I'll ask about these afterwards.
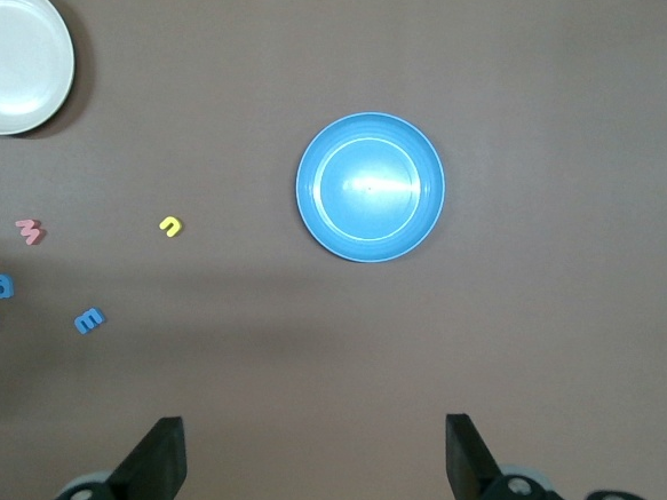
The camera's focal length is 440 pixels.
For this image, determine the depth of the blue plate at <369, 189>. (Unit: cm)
approximately 60.6 centimeters

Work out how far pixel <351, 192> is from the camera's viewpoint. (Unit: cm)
approximately 60.7 centimeters

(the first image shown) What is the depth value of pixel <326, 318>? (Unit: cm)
approximately 62.5 centimeters

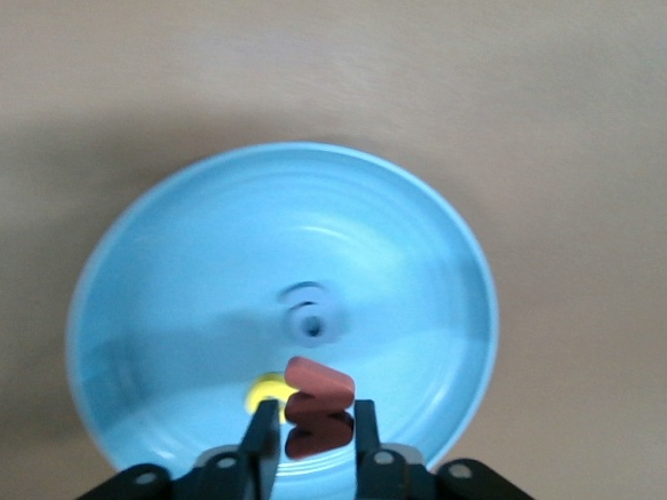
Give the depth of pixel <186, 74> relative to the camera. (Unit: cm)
approximately 19.3 centimeters

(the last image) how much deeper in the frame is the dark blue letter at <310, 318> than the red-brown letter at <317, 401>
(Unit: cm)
approximately 7.7 centimeters

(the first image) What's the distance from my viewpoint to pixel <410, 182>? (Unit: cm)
approximately 60.5 centimeters

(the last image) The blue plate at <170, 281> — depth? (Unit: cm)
approximately 20.7 centimeters

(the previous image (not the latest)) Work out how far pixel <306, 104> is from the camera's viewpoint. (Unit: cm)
approximately 60.5 centimeters

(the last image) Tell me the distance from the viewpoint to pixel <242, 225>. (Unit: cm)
approximately 20.7 centimeters

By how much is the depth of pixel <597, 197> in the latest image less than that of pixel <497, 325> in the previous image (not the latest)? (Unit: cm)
38.3 centimeters

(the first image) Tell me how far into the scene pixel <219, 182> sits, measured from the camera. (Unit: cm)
approximately 61.4 centimeters

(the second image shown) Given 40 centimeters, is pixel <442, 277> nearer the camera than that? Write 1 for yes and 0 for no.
1

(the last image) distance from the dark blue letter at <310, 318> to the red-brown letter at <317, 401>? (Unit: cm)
approximately 7.9 centimeters

